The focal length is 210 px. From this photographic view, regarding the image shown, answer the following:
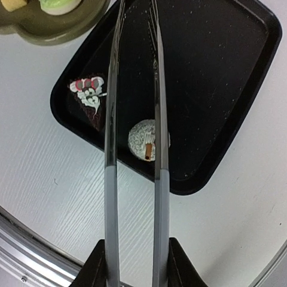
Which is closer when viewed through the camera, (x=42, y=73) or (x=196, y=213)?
(x=42, y=73)

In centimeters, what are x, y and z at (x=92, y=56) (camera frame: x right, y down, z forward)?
(-7.1, -12.2, 26.4)

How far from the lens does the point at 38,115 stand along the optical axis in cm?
26.8

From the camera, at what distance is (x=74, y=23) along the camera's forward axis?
0.249 meters

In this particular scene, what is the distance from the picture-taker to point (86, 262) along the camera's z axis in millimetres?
71

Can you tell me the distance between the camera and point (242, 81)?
0.925ft

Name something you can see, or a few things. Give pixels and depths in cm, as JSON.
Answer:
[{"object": "chocolate wedge cake", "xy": [88, 99], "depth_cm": 23.5}, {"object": "round white cake", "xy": [146, 139], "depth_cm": 25.1}]

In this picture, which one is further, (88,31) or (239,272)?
(239,272)

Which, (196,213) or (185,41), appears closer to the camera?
(185,41)

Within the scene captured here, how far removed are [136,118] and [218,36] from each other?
0.183m

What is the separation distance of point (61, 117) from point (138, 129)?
0.103m

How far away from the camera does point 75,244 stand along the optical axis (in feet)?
0.943

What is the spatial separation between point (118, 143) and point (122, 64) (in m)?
0.110

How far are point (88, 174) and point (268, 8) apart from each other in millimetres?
400

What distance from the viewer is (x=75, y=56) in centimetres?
24.7

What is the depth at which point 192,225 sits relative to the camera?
0.968ft

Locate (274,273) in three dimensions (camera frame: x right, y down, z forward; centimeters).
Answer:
(29.2, 28.8, 32.7)

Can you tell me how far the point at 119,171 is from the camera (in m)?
0.282
